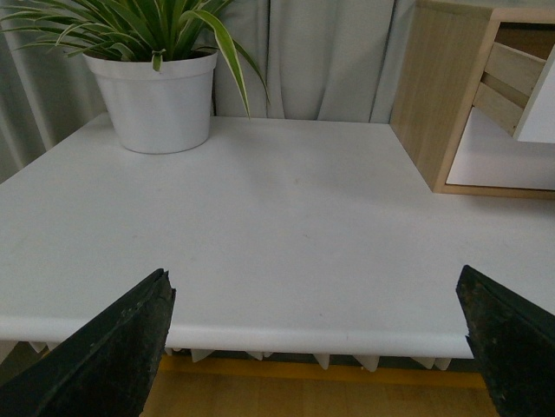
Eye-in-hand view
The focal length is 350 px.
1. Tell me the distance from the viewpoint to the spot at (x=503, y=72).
Roughly 331 millimeters from the viewpoint.
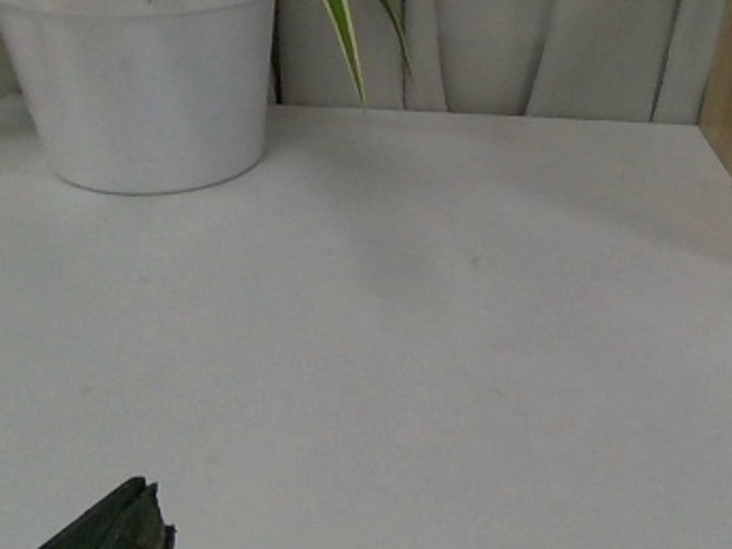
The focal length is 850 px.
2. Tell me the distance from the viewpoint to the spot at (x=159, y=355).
Roughly 402 millimeters from the viewpoint.
